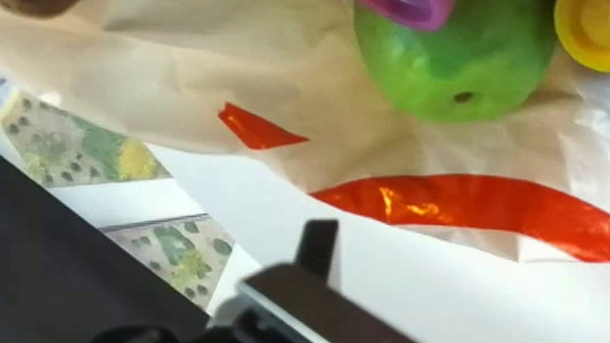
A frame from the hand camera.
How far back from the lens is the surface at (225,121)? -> 26.1cm
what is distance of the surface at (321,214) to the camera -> 48.8cm
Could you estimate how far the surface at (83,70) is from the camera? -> 24.4cm
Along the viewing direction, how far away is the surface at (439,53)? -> 24.8cm
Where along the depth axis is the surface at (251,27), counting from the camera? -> 25.9cm
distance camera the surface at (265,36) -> 26.2cm
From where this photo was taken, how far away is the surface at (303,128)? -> 27.5cm
